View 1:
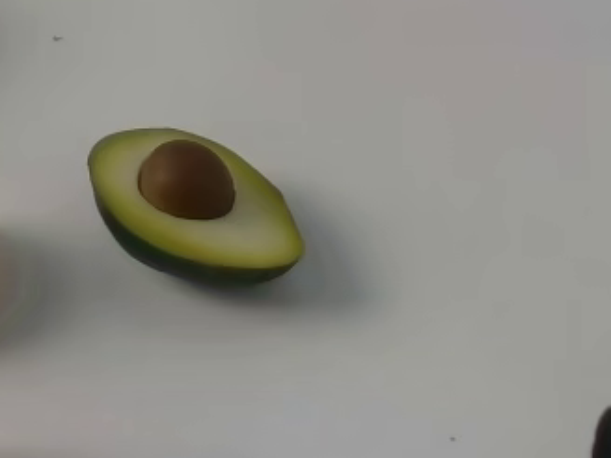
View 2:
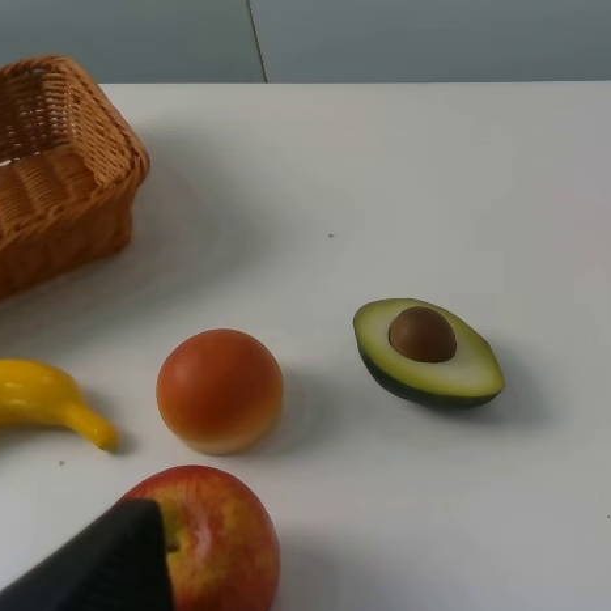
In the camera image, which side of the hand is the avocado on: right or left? Right
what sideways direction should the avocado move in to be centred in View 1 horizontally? Right
